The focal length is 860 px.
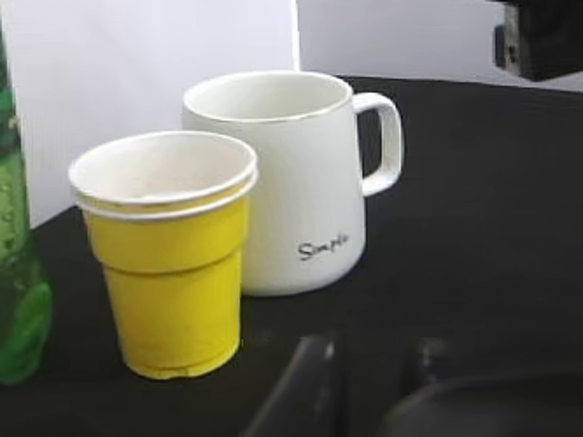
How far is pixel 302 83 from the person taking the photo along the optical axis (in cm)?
44.9

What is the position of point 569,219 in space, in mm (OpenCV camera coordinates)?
(154, 1, 468)

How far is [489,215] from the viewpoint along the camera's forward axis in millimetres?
479

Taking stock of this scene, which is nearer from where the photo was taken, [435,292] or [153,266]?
[153,266]

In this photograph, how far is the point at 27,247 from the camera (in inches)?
14.02

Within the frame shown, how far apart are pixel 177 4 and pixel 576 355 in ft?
1.265

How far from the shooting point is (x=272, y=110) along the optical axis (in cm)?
45.1

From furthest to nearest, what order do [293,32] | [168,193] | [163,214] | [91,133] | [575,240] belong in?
[293,32]
[91,133]
[575,240]
[168,193]
[163,214]

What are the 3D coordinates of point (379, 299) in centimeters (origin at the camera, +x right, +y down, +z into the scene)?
(4.1, 3.8, 40.3)

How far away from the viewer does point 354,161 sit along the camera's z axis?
419 millimetres

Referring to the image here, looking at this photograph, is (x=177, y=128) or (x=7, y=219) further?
(x=177, y=128)

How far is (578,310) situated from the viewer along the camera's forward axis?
15.08 inches

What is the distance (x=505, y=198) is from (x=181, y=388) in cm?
23.6

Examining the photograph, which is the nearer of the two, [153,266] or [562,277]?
[153,266]

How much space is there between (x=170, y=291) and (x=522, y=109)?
393 mm

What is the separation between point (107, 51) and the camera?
0.550 metres

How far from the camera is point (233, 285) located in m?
0.361

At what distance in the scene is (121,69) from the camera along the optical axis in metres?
0.564

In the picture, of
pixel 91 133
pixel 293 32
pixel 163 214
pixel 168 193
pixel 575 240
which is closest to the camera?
pixel 163 214

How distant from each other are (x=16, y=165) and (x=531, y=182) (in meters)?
0.306

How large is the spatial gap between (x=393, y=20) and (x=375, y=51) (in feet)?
0.111

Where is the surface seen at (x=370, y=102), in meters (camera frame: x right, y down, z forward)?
(0.042, -0.062, 0.453)

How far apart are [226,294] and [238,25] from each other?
0.377m
